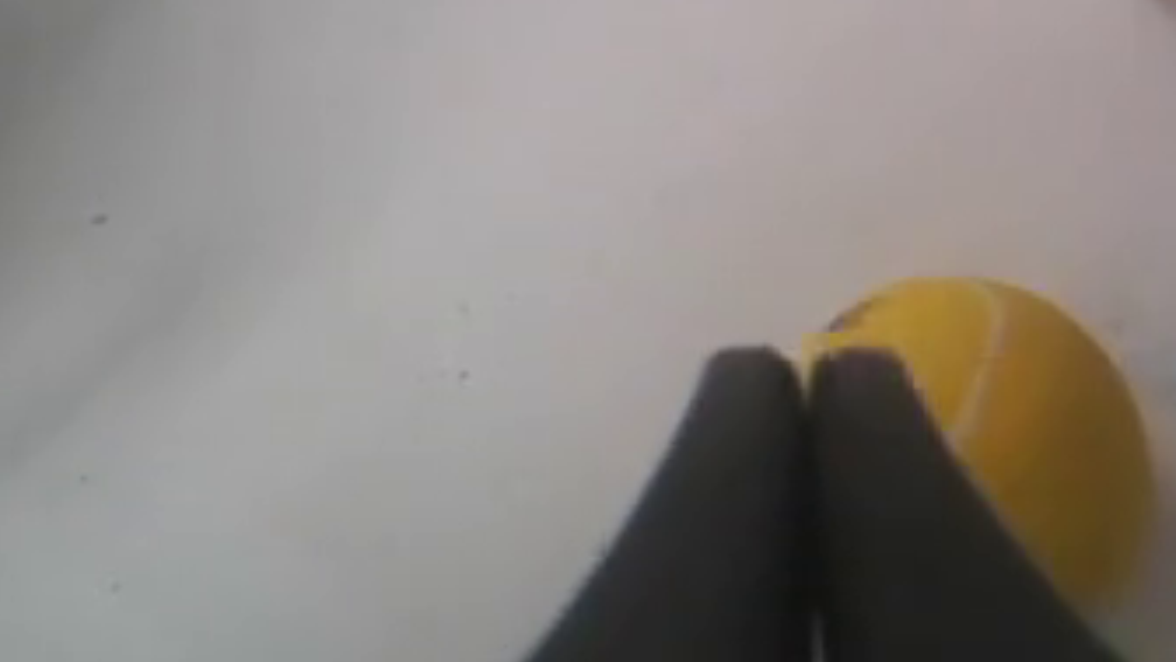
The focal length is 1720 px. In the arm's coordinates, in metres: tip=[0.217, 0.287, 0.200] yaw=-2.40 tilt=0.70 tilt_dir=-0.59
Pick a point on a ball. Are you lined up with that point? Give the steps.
Ball: at (1002, 429)
Going straight down, the gripper lands at: (956, 625)
Gap right in the image ≈ 0.011 m
Gap up in the image ≈ 0.028 m
Image right, in the arm's axes = (cos(yaw), sin(yaw)) = (cos(-2.40), sin(-2.40)) = (-0.737, -0.675)
Image up, in the arm's axes = (-sin(yaw), cos(yaw)) = (0.675, -0.737)
Move = gap right · image right + gap up · image up = 0.011 · (-0.737, -0.675) + 0.028 · (0.675, -0.737) = (0.011, -0.028) m
New position = tip + move = (0.217, 0.287) + (0.011, -0.028) = (0.228, 0.259) m
Length of the move = √(0.011² + (-0.028)²) = 0.030 m
Lined up (within 0.02 m)? 0.030 ≥ 0.02, so no
